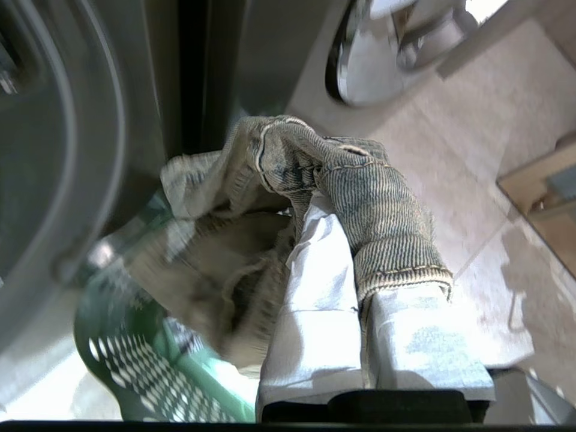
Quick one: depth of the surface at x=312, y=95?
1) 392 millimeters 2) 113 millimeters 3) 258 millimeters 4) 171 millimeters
1) 392 millimeters

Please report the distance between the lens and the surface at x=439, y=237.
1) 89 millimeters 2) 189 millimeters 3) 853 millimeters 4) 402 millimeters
3) 853 millimeters

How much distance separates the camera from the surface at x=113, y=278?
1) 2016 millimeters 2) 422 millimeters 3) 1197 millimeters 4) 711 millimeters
2) 422 millimeters

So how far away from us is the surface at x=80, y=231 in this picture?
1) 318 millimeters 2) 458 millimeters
1) 318 millimeters

